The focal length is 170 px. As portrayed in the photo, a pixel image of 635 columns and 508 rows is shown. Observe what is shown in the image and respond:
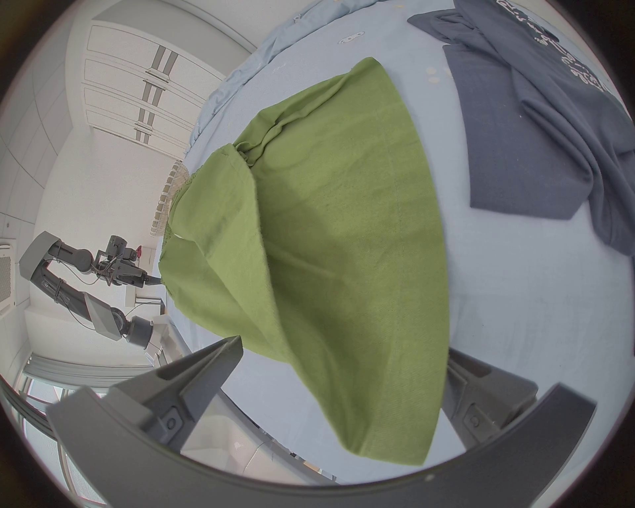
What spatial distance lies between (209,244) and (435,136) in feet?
0.724

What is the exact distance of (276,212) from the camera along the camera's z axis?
0.147m

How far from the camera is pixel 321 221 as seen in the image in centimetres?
12.2

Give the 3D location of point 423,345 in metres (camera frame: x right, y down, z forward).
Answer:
(0.052, 0.044, 0.069)

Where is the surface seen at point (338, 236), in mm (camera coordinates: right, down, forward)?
(14, -12, 112)

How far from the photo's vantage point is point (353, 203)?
0.110m

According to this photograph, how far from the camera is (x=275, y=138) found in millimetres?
175

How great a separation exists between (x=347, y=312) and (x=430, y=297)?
0.046m

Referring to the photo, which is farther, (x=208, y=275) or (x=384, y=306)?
(x=208, y=275)

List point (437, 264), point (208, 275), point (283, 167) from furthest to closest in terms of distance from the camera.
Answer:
1. point (208, 275)
2. point (283, 167)
3. point (437, 264)

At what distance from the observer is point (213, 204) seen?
179 mm

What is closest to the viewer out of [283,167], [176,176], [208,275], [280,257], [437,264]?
[437,264]

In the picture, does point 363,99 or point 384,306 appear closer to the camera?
point 384,306

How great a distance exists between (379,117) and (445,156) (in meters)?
0.056

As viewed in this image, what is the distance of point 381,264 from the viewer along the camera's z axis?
9.3 centimetres

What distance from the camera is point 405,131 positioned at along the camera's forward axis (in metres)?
0.089

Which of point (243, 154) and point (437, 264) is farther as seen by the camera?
point (243, 154)

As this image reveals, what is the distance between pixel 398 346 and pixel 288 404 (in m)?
0.107

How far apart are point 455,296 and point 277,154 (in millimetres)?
194

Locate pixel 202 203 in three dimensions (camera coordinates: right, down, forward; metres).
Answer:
(-0.145, -0.064, 0.189)

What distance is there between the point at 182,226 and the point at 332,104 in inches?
9.24

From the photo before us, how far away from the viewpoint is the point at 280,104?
0.525 ft

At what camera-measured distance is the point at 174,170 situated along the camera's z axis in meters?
0.389
